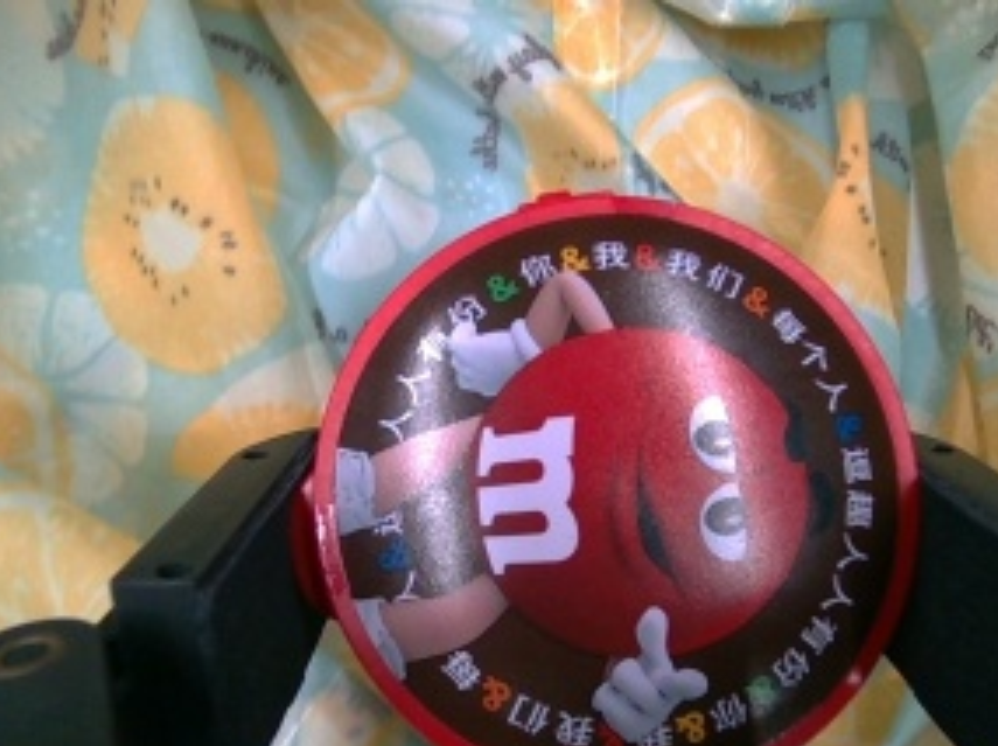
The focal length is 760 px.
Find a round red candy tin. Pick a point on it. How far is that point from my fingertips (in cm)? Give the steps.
Where the fingertips would meet: pixel (584, 464), depth ~ 11.2 cm
Round red candy tin: pixel (614, 471), depth ~ 8.1 cm
Ahead = object depth - fingertip depth = 8.1 - 11.2 = -3.1 cm
Right of the fingertips ~ 0.1 cm
Down from the fingertips ~ -0.1 cm
Distance = sqrt(ahead**2 + right**2 + down**2) = sqrt((-3.1)**2 + 0.1**2 + (-0.1)**2) = 3.1 cm
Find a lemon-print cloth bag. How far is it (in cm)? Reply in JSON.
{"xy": [120, 194], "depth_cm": 13.5}
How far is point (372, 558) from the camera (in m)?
0.08
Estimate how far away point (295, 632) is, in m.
0.08
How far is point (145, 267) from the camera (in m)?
0.14
